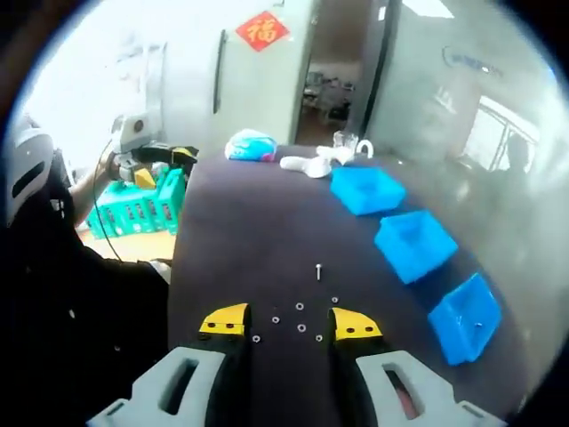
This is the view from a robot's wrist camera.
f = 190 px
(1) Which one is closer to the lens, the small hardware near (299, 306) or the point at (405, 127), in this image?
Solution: That would be the small hardware near (299, 306).
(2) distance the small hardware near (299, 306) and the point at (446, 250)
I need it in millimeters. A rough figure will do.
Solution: About 314 millimeters.
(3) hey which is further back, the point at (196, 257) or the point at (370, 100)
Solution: The point at (370, 100) is further.
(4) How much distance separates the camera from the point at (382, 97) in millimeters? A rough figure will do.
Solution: Somewhere near 620 millimeters.
